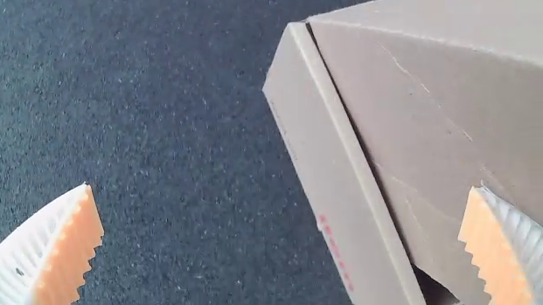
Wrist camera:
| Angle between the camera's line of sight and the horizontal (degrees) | 77 |
